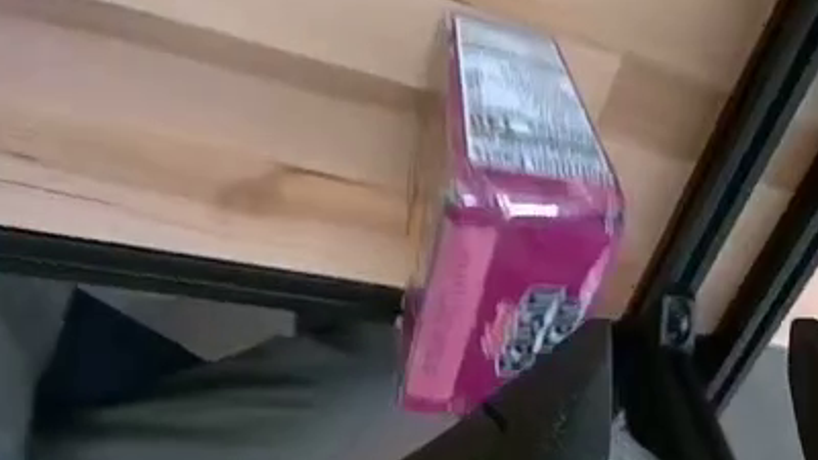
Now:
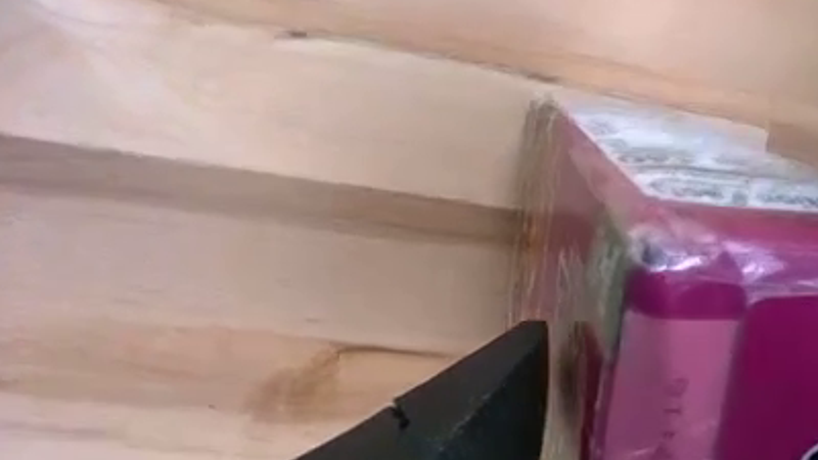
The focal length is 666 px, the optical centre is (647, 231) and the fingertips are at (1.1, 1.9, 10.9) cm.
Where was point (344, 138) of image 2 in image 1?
[297, 19]
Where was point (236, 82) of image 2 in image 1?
out of view
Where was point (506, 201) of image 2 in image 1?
[419, 84]
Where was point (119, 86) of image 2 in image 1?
out of view
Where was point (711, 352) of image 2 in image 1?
[480, 237]
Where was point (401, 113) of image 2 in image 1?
[343, 8]
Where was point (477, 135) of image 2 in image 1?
[400, 32]
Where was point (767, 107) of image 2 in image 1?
[626, 43]
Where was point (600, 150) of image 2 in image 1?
[463, 104]
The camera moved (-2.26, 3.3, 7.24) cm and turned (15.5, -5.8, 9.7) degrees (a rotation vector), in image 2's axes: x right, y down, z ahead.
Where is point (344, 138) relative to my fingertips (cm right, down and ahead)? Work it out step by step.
Match in image 1: (297, 19)
Lens distortion: small
Without the rotation = (297, 19) rotated by (-15.5, 5.8, -9.7) degrees = (376, 261)
Disparity in y = 261 - 138 = 123 px
Pixels from centre = 261 - 231 = 30 px
Depth = (focal length * move down - pixels from centre * move ahead) / disparity = (666 * 3.3 - 30 * 7.24) / 123 = (2197.8 - 217.2) / 123 = 1980.6 / 123 = 16.1 cm
Right of the camera = (x - centre x) * depth / focal length = (344 - 647) * 16.1 / 666 = -7.3 cm
Down from the camera = (y - centre y) * depth / focal length = (138 - 231) * 16.1 / 666 = -2.2 cm
Offset = (right, down, depth) - fingertips = (-7.3, -2.2, 16.1) - (1.1, 1.9, 10.9) = (-8.4, -4.1, 5.2) cm
Between the fingers? no
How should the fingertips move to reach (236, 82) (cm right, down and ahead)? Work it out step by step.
Match in image 1: out of view, so can't triangulate
Estimated depth ~ 15.3 cm
Right of the camera = (x - centre x) * depth / focal length = (236 - 647) * 15.3 / 666 = -9.4 cm
Down from the camera = (y - centre y) * depth / focal length = (82 - 231) * 15.3 / 666 = -3.4 cm
Offset = (right, down, depth) - fingertips = (-9.4, -3.4, 15.3) - (1.1, 1.9, 10.9) = (-10.5, -5.3, 4.4) cm
Between the fingers? no
